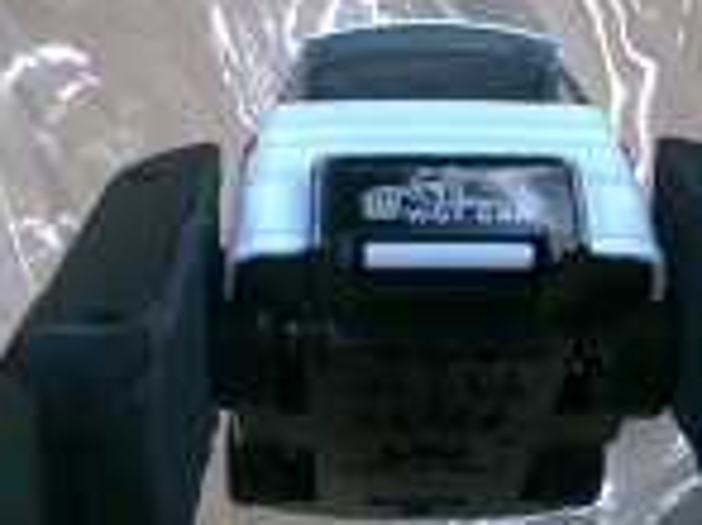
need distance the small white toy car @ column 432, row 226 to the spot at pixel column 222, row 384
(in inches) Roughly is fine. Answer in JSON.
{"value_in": 1}
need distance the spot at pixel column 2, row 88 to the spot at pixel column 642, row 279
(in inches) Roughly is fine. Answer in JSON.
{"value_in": 10}
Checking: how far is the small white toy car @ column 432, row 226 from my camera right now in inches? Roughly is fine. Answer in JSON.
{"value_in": 4}
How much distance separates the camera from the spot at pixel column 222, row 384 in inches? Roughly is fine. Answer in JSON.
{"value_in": 4}
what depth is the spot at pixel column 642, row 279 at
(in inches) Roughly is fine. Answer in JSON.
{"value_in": 4}
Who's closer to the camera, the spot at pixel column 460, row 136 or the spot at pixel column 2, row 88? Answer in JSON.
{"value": "spot at pixel column 460, row 136"}
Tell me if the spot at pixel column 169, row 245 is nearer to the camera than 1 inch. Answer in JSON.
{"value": false}
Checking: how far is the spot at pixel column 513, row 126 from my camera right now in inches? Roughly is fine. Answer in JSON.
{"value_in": 4}
